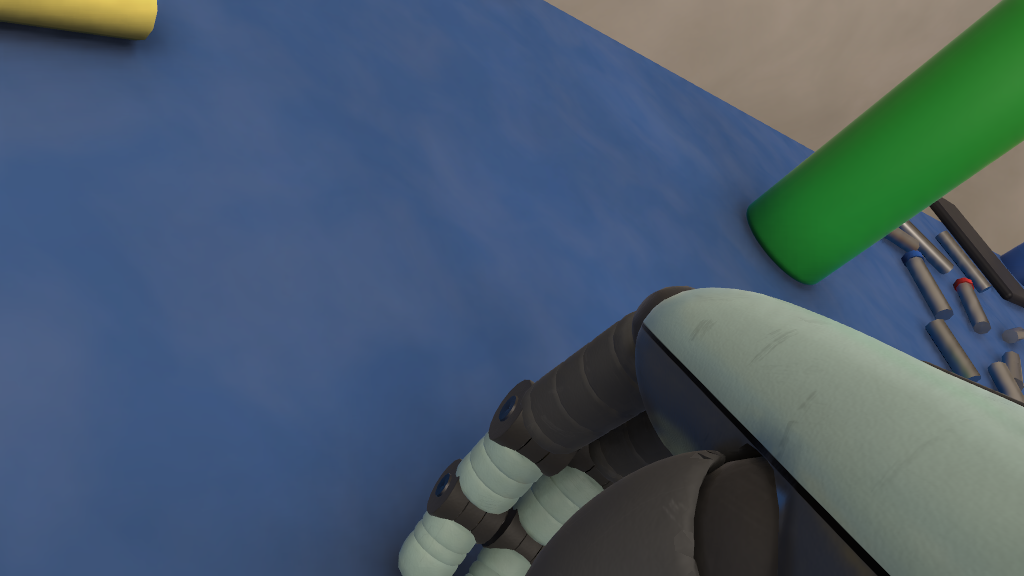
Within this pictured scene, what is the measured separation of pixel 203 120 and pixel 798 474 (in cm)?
20.7

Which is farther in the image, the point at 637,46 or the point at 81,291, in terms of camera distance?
the point at 637,46

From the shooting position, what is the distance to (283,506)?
0.164 m

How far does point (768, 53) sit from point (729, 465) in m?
2.122

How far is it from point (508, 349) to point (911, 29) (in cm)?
230.6

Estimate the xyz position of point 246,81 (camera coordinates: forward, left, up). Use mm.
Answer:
(246, 90, 70)

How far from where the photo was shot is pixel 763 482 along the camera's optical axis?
0.074 meters

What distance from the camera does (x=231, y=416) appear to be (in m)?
0.169

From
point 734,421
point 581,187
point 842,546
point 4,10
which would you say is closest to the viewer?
point 842,546

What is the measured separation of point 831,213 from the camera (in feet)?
1.465

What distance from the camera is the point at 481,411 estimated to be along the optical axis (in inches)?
8.75

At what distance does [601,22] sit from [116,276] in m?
1.678

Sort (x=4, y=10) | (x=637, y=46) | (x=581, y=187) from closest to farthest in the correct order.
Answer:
(x=4, y=10), (x=581, y=187), (x=637, y=46)

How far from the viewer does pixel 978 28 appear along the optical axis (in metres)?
0.400

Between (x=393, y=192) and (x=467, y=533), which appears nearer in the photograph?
(x=467, y=533)

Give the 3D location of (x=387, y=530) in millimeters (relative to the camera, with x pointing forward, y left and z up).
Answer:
(177, 30, -59)

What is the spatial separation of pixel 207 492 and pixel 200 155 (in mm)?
104

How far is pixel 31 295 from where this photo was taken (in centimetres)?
15.7

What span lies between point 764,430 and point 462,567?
12.7 centimetres

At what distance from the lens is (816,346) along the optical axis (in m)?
0.084

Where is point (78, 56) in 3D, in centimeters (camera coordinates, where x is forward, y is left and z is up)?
(20.6, 12.3, 6.6)

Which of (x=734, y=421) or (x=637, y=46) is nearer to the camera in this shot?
(x=734, y=421)

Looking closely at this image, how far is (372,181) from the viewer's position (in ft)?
0.843
